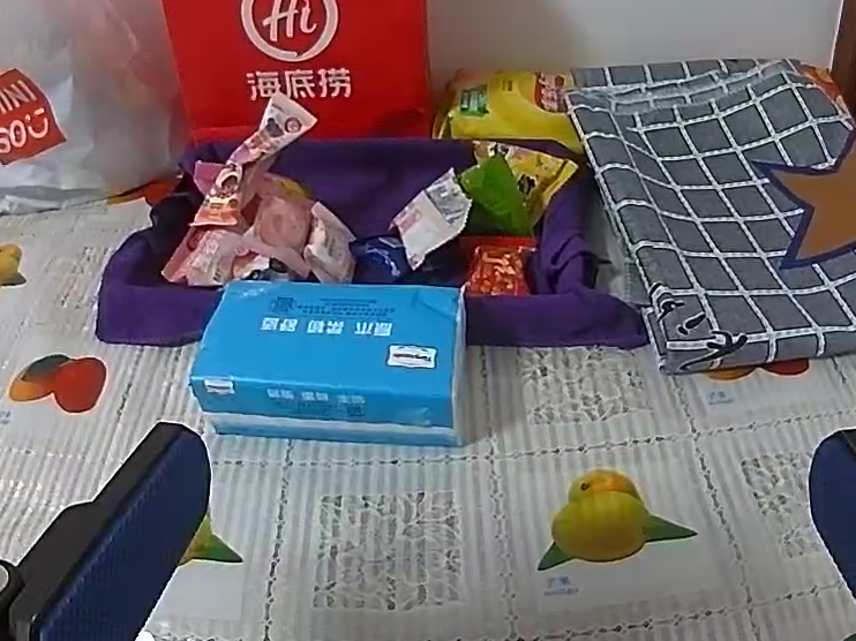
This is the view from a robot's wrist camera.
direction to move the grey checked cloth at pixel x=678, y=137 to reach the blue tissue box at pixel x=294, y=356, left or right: left
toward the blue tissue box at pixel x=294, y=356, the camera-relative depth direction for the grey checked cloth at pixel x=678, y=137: closer
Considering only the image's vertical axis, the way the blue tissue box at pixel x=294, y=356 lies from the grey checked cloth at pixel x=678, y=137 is down.
